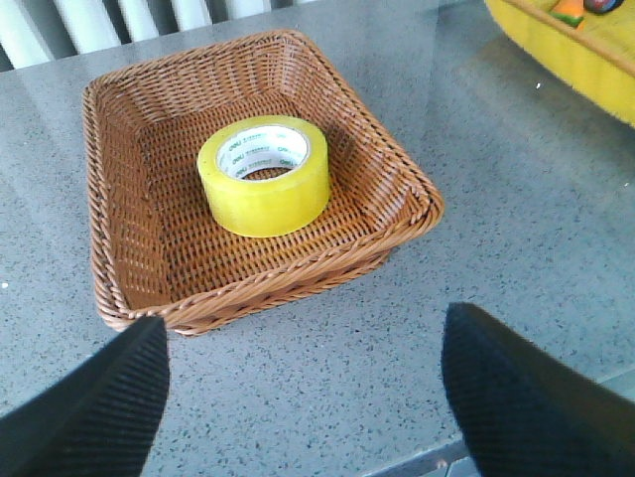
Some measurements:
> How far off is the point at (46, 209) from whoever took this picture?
18.3in
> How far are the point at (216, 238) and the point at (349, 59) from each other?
13.3in
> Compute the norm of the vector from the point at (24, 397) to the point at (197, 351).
4.7in
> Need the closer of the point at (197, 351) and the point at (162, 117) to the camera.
the point at (197, 351)
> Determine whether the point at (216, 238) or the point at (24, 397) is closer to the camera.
the point at (24, 397)
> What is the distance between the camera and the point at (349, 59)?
24.9in
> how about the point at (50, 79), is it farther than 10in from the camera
yes
